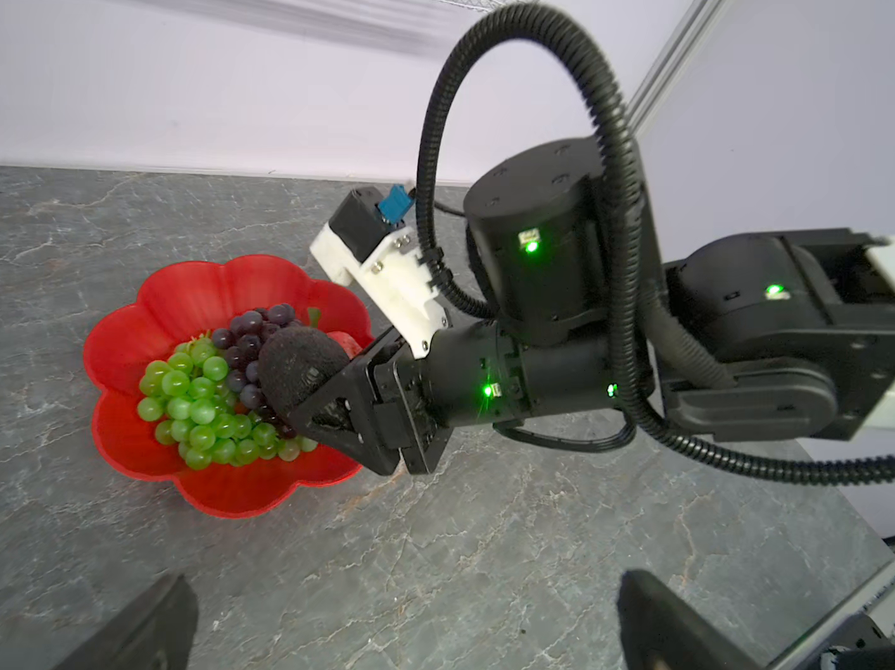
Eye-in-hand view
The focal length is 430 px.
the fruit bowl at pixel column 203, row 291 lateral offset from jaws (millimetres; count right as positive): -186
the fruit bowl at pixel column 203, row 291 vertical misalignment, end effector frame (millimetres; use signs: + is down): 48
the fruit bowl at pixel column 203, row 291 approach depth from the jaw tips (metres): 0.35
